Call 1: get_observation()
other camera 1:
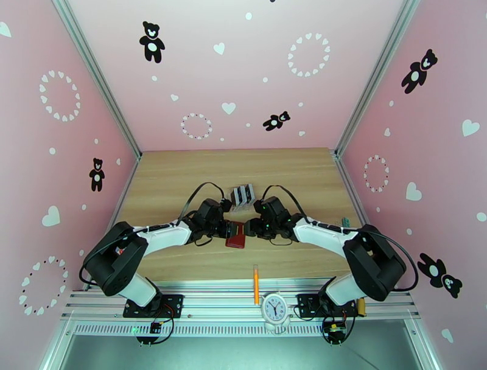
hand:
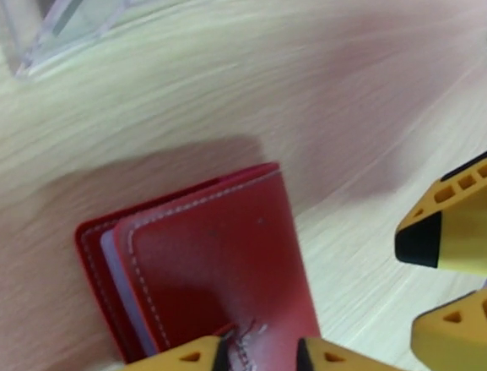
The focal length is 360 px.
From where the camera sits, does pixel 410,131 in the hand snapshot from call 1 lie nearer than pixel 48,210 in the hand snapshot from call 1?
no
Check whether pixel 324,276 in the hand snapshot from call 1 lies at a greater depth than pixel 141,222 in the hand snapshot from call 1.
yes
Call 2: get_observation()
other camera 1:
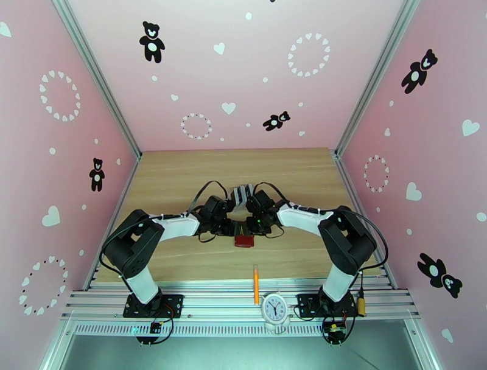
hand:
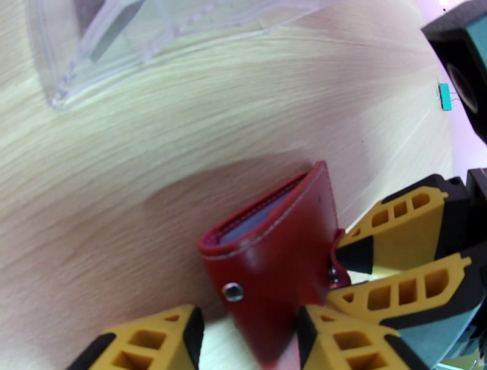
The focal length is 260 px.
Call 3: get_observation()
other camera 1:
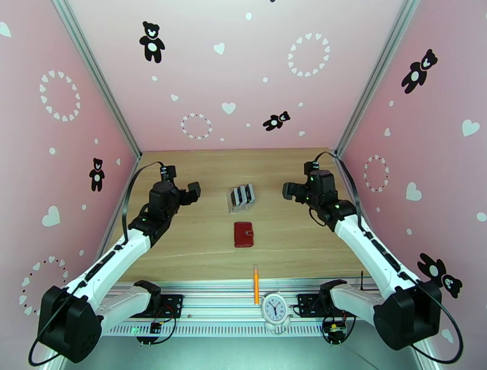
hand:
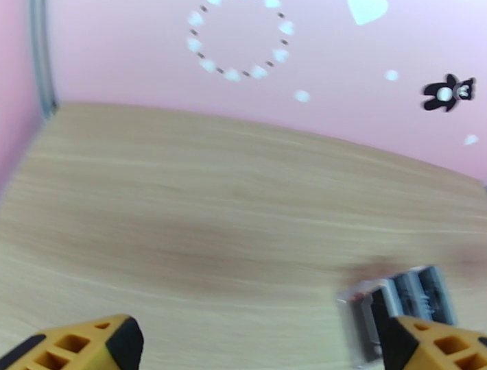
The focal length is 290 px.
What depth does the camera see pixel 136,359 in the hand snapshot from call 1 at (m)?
0.106 meters
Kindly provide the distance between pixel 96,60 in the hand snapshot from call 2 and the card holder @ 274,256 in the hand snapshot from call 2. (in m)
0.089 meters
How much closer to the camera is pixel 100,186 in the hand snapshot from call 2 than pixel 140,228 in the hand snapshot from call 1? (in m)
0.024 meters
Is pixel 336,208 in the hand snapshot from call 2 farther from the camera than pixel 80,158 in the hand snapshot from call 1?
yes
